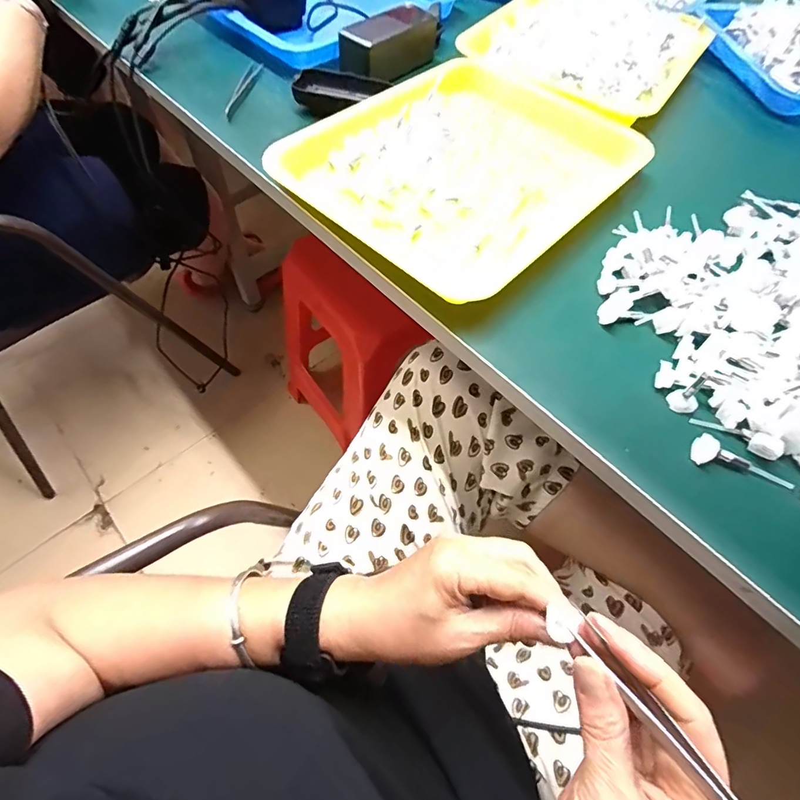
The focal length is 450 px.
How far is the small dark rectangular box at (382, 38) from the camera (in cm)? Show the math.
Opposite edges: (338, 65), (438, 27)
Real span across the view ≈ 13.2 cm
Apparent span = √((438 − 338)² + (65 − 27)²) = 107 px
Distance from the camera = focal length × real span / apparent span = 450 × 13.2 / 107 = 55.5 cm
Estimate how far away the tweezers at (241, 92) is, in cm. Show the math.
Opposite edges: (261, 64), (225, 117)
Real span across the view ≈ 7.5 cm
Apparent span = √((261 − 225)² + (117 − 64)²) = 64 px
Distance from the camera = focal length × real span / apparent span = 450 × 7.5 / 64 = 52.7 cm
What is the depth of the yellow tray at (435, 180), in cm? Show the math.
Opposite edges: (263, 165), (654, 151)
Real span across the view ≈ 39.6 cm
Apparent span = √((654 − 263)² + (165 − 151)²) = 391 px
Distance from the camera = focal length × real span / apparent span = 450 × 39.6 / 391 = 45.6 cm
